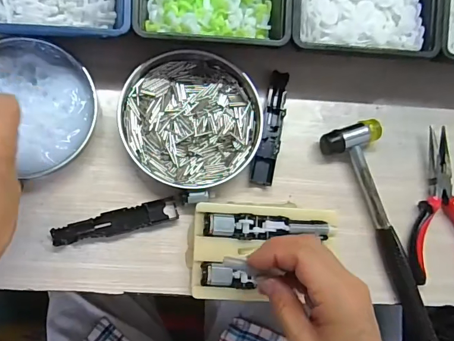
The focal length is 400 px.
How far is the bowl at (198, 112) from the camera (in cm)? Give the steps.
Edge pixels: (117, 120), (262, 120)
Actual span ≈ 14.2 cm
Span in the image = 262 − 117 = 145 px
Distance from the camera = focal length × actual span / span in the image = 400 × 14.2 / 145 = 39.2 cm
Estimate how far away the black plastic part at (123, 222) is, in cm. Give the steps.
Edge pixels: (51, 239), (178, 208)
Actual span ≈ 12.6 cm
Span in the image = √((178 − 51)² + (239 − 208)²) = 131 px
Distance from the camera = focal length × actual span / span in the image = 400 × 12.6 / 131 = 38.5 cm
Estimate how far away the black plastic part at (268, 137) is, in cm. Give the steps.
Edge pixels: (283, 72), (258, 186)
Actual span ≈ 11.9 cm
Span in the image = √((283 − 258)² + (186 − 72)²) = 117 px
Distance from the camera = focal length × actual span / span in the image = 400 × 11.9 / 117 = 40.7 cm
